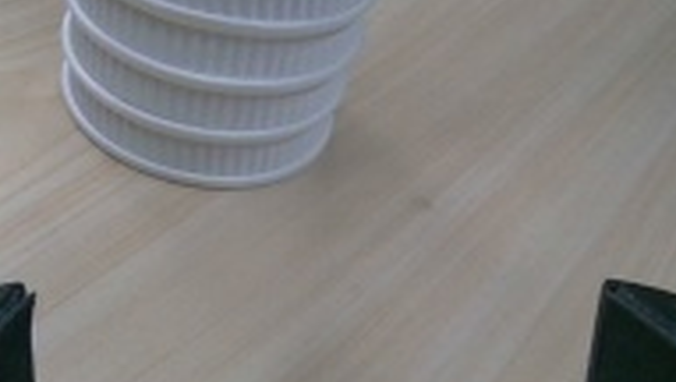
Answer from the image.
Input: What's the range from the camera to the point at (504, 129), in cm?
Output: 25.8 cm
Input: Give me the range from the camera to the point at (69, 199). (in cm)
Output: 18.1 cm
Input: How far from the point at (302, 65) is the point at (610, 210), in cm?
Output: 11.2 cm
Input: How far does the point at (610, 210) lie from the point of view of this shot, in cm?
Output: 24.1 cm
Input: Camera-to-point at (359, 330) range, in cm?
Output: 17.8 cm
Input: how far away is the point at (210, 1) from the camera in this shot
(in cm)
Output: 16.4 cm
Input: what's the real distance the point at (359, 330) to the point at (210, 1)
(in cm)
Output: 8.0 cm
